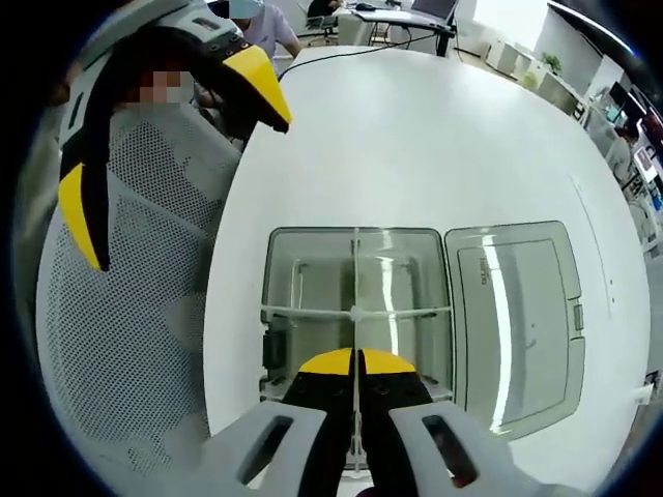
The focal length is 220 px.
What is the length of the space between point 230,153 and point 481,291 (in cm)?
29.7

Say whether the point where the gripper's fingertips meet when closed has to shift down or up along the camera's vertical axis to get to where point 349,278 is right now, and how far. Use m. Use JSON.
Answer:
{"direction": "up", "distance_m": 0.034}

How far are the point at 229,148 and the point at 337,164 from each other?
5.48 inches

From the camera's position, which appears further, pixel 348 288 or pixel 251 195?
pixel 251 195

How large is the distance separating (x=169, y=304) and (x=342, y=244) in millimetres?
182

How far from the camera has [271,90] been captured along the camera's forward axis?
0.070 meters

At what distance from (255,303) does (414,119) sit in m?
0.304

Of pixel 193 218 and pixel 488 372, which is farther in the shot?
pixel 193 218

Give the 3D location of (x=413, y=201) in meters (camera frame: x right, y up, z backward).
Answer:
(0.066, 0.050, -0.206)

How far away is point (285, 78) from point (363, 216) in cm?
36.8

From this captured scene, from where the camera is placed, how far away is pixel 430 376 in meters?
0.131

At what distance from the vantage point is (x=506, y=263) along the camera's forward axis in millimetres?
134

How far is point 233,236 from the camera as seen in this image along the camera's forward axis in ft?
0.632

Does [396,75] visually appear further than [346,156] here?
Yes

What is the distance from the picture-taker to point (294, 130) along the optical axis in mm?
249

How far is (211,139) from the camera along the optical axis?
196mm

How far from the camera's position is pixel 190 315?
0.174 metres

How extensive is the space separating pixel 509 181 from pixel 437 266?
0.204m

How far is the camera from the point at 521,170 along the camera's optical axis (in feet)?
0.770

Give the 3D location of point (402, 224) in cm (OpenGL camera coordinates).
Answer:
(5.1, 2.6, -19.7)

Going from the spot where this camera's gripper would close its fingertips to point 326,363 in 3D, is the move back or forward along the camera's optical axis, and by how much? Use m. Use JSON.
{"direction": "back", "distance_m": 0.041}

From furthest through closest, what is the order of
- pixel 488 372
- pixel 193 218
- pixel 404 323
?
pixel 193 218 → pixel 404 323 → pixel 488 372

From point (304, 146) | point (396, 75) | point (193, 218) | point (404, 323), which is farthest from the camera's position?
point (396, 75)

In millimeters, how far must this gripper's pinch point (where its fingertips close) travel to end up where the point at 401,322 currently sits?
47

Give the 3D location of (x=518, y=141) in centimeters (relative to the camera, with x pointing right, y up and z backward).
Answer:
(30.7, 19.9, -26.4)

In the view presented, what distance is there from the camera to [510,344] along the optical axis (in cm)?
11.3

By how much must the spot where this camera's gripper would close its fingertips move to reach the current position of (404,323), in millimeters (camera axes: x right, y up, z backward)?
(34, -1, -34)
